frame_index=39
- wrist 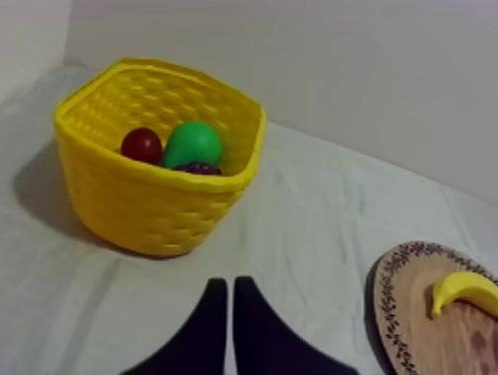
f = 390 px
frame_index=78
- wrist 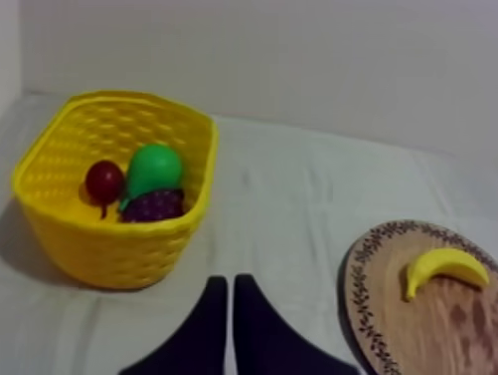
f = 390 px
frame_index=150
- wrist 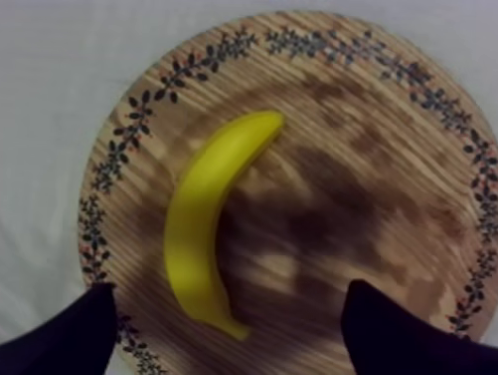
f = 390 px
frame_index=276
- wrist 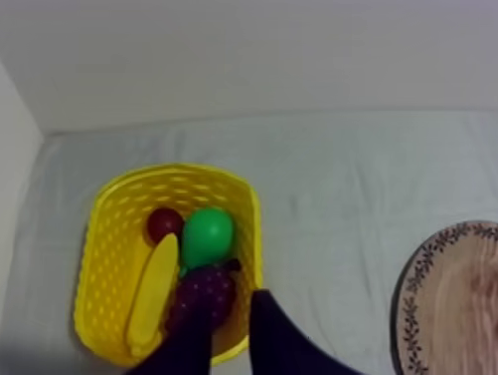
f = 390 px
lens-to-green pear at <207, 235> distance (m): 0.45
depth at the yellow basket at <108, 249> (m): 0.42
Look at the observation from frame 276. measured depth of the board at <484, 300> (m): 0.44
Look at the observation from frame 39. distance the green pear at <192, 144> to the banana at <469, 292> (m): 0.38
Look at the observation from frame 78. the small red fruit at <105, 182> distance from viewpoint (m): 0.41
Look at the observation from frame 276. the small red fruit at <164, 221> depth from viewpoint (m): 0.47
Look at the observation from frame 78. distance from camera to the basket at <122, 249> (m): 0.30
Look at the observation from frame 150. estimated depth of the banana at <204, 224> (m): 0.27
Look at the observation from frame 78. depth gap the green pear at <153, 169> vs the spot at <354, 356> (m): 0.08
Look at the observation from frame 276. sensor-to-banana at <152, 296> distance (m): 0.43
